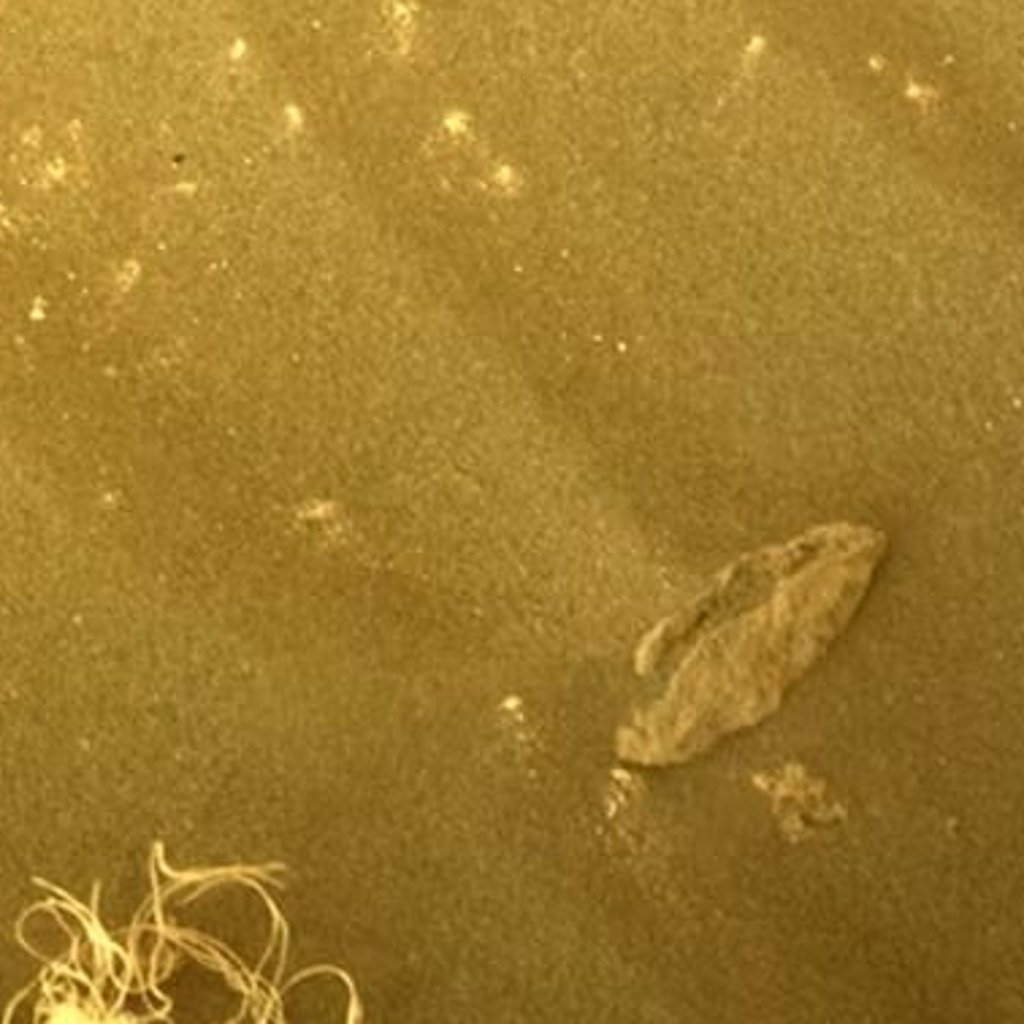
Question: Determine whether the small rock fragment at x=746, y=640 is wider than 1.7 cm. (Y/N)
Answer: Y.

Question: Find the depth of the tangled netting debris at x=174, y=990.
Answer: 95.6 cm.

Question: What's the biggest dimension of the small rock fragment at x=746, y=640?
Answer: 8.4 cm.

